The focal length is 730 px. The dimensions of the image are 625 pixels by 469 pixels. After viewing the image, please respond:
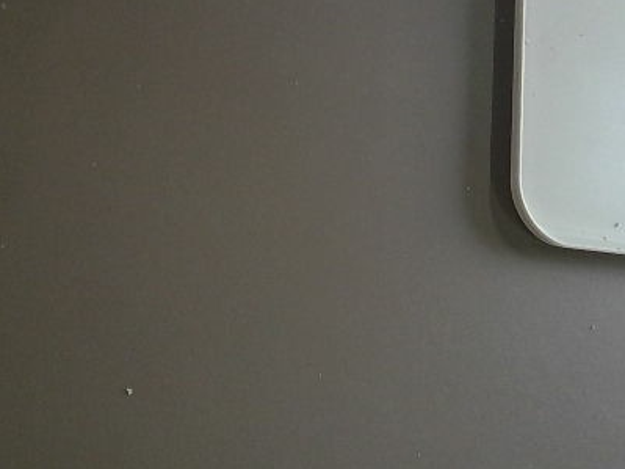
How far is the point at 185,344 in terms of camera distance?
0.323m

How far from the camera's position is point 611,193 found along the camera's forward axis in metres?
0.414

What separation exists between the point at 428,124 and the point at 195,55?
0.124 metres

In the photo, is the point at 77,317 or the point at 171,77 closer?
the point at 77,317

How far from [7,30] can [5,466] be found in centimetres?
17.4

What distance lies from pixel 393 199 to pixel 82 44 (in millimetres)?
161

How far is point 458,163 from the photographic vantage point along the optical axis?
1.248ft

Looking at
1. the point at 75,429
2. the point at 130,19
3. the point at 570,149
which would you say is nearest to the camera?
the point at 75,429

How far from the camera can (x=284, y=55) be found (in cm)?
35.1

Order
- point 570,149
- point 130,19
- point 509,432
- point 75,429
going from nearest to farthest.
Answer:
point 75,429 → point 130,19 → point 509,432 → point 570,149

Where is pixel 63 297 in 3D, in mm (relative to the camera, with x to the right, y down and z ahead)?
(-101, 25, 308)

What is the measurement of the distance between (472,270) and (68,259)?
19.5 centimetres

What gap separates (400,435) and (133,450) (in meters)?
0.123

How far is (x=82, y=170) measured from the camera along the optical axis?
0.315 meters

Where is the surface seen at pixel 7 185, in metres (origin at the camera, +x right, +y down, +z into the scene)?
(-0.122, -0.020, 0.304)

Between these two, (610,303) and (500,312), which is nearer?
(500,312)

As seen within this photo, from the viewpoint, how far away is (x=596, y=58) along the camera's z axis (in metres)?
0.420

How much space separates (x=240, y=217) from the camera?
0.337 metres

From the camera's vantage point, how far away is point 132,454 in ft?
1.023

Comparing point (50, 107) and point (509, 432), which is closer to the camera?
point (50, 107)

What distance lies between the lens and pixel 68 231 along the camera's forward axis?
0.311 metres

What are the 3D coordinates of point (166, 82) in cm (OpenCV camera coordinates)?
(-6.5, -6.8, 33.0)

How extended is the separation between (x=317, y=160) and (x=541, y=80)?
0.484ft
